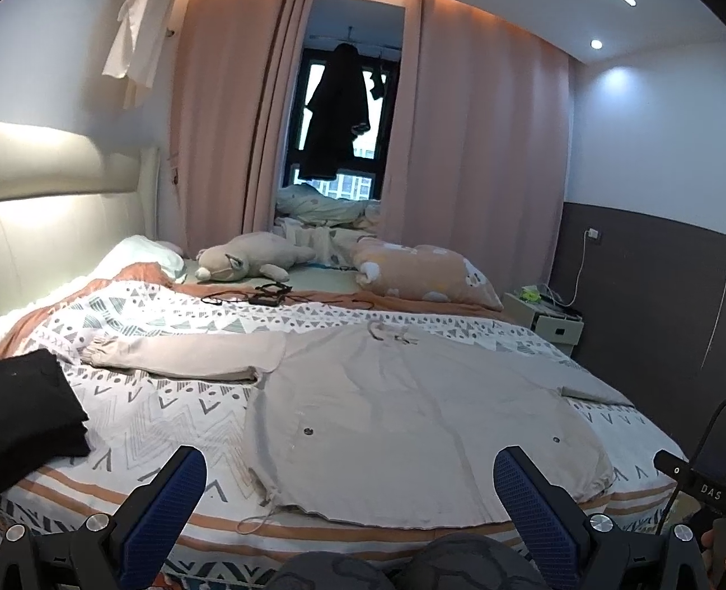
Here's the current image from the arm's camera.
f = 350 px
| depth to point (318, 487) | 0.4 m |
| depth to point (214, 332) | 0.9 m |
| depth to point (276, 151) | 1.8 m |
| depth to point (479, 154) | 1.9 m |
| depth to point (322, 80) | 2.0 m |
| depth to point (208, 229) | 1.8 m |
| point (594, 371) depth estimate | 1.7 m |
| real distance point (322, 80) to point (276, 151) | 0.7 m |
